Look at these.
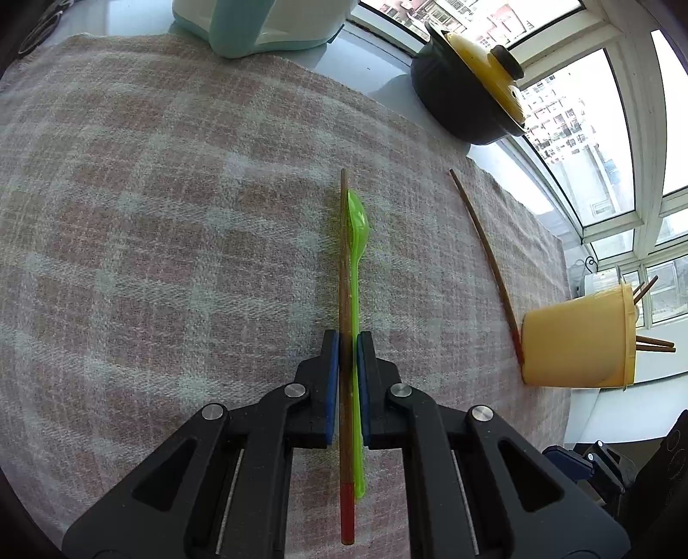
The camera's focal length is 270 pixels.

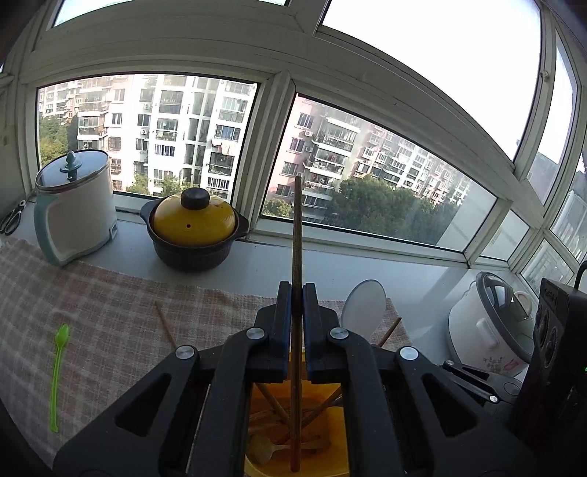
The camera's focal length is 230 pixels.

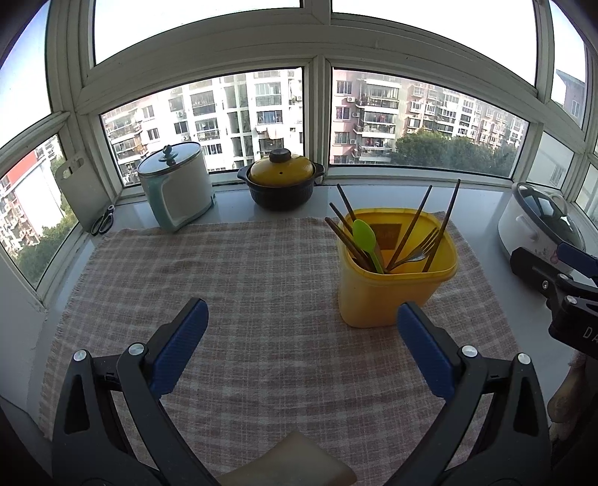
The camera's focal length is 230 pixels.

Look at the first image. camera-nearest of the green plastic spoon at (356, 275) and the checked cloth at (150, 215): the checked cloth
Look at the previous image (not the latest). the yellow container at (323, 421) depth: 213 millimetres
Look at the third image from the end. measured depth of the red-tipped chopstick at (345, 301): 131 millimetres
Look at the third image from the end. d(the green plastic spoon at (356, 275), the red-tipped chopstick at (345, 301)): 16 millimetres
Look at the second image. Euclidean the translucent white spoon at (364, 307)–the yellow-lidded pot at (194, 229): 269 millimetres
